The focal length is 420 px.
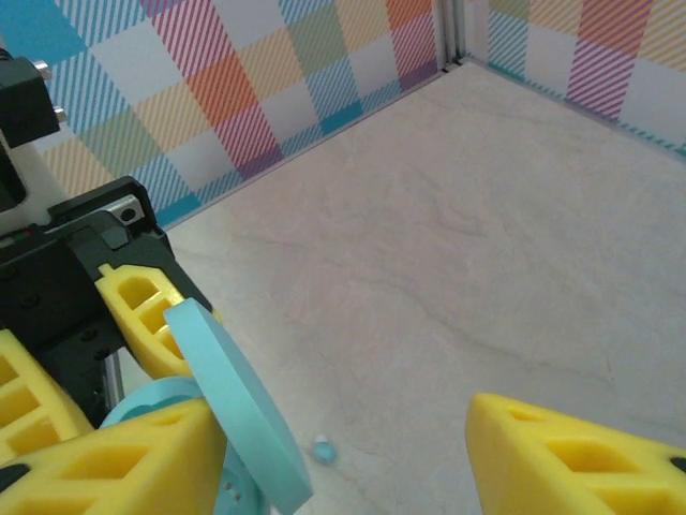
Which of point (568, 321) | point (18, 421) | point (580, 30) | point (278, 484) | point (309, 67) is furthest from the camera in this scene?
point (309, 67)

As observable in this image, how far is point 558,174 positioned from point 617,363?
0.827 feet

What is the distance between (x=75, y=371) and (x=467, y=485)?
314 mm

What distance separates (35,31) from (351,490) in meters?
0.629

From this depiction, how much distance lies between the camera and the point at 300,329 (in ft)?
1.605

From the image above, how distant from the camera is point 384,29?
0.720 metres

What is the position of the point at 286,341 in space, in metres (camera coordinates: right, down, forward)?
(-0.059, 0.095, 0.485)

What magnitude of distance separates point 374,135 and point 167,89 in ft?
1.051

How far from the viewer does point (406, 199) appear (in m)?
0.572

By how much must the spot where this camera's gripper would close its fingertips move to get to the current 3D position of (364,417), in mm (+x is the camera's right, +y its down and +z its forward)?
(25, 119, 315)

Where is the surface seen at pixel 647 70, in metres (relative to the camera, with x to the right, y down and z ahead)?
(0.371, -0.226, 0.499)

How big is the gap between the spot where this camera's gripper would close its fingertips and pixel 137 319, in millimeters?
79

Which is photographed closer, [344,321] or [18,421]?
[18,421]

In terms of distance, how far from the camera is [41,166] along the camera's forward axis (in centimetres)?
14.1

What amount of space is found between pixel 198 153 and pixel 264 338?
0.368 metres

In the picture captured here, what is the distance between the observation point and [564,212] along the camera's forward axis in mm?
489

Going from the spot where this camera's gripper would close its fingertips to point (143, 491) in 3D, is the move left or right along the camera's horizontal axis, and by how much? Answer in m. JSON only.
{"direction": "left", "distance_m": 0.028}

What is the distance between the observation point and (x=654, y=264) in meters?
0.422

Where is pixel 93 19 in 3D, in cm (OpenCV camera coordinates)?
(-30.9, -30.3, 52.8)

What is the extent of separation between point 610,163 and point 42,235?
0.585 meters

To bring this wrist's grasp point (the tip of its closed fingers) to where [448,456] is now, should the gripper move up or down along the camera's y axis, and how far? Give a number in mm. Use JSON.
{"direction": "down", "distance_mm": 138}

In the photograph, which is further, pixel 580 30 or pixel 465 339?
pixel 580 30

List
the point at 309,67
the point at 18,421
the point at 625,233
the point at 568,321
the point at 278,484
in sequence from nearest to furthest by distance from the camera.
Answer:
1. the point at 278,484
2. the point at 18,421
3. the point at 568,321
4. the point at 625,233
5. the point at 309,67

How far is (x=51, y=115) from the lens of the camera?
0.122 m

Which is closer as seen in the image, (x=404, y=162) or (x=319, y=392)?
(x=319, y=392)

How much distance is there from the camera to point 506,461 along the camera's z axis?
7.2cm

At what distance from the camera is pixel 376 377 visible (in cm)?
43.0
